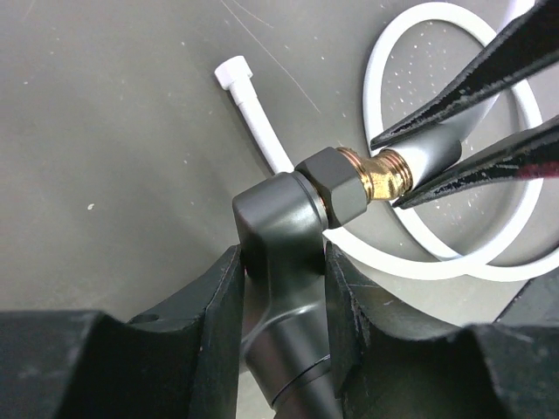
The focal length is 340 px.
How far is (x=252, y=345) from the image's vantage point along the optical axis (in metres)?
0.156

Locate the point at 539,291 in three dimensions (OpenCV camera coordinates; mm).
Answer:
(275, 87, 364)

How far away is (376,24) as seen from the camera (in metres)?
0.295

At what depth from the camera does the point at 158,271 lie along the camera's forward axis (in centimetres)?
21.8

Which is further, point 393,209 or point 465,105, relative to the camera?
point 393,209

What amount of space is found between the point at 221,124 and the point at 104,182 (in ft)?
0.278

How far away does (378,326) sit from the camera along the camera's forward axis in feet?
0.209

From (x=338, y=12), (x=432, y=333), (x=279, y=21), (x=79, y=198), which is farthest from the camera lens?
(x=338, y=12)

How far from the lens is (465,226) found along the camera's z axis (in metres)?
0.326

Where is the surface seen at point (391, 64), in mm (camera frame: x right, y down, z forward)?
(95, -129, 300)

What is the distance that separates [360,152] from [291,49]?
0.320 ft

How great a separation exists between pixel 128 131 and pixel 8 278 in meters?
0.107

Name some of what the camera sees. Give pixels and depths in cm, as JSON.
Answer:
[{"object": "white flexible hose", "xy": [410, 263], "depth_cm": 27.4}, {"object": "small white ribbed connector", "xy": [233, 72], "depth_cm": 22.2}]

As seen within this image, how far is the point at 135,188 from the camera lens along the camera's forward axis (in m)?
0.214

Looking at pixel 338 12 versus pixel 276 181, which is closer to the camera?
pixel 276 181

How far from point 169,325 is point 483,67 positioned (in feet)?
0.376

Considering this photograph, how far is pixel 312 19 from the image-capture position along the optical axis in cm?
27.0

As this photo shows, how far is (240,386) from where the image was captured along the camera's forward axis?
0.235m
